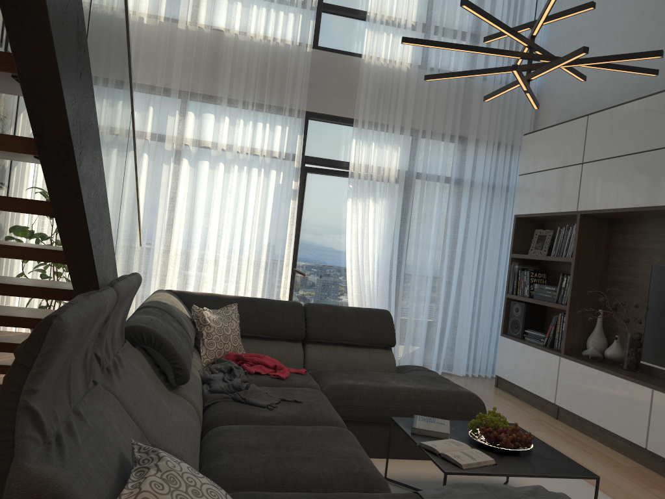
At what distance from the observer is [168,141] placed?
5.24 m

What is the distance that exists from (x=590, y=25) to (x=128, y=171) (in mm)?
4498

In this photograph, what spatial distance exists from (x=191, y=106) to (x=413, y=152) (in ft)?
7.14

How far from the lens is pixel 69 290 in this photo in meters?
2.43

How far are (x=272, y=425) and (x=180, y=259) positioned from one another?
3091 mm

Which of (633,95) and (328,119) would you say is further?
(328,119)

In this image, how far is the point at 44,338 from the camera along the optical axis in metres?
1.07

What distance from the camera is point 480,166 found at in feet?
19.3

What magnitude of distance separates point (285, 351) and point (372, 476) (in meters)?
1.90

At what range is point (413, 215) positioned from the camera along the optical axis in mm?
5850

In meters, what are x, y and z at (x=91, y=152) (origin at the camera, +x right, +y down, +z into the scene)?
(-0.78, -0.31, 1.86)

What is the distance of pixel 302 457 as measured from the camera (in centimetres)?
207

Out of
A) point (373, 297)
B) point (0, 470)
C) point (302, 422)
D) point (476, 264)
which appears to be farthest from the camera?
point (476, 264)

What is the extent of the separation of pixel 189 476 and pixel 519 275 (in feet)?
15.2

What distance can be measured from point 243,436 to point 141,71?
3.96 m

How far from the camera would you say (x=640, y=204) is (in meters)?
3.98

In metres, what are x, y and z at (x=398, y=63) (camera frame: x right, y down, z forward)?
(0.65, -1.83, 5.68)

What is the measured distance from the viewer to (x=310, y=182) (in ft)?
19.8

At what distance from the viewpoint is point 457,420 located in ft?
10.9

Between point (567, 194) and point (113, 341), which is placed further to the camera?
point (567, 194)

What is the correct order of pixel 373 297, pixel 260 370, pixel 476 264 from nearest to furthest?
pixel 260 370, pixel 373 297, pixel 476 264

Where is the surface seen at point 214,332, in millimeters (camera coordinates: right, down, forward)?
(-717, 503, 3501)

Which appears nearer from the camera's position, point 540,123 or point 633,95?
point 633,95
